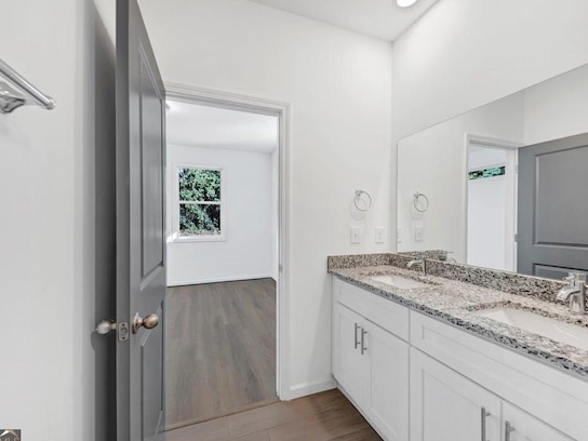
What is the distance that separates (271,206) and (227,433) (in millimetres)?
4468

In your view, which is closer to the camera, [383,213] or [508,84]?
[508,84]

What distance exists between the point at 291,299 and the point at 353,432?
876 mm

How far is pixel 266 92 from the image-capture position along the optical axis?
6.35 feet

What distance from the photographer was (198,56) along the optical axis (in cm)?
177

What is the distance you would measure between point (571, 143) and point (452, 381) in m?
1.19

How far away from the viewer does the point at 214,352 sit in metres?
2.65

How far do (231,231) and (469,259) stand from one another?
4489 millimetres

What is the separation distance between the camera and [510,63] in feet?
4.85

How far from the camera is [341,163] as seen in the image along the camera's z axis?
2.15 meters

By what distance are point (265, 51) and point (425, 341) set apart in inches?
80.0

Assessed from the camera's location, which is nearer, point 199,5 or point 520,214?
point 520,214

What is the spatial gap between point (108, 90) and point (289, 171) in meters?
1.14

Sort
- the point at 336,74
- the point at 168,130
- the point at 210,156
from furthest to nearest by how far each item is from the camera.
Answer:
the point at 210,156 → the point at 168,130 → the point at 336,74

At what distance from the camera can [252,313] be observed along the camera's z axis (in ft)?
12.2

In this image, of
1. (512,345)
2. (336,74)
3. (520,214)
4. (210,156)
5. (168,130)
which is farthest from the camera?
(210,156)

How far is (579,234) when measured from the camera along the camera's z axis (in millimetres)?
1224

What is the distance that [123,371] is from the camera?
839 millimetres

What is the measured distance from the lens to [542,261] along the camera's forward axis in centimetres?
136

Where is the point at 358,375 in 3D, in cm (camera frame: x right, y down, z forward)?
(42, 100, 175)

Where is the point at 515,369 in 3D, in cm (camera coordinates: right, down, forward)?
(72, 49, 88)

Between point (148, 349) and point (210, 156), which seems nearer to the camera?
point (148, 349)

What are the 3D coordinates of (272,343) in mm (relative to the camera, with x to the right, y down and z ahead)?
(-215, 1270, 2839)
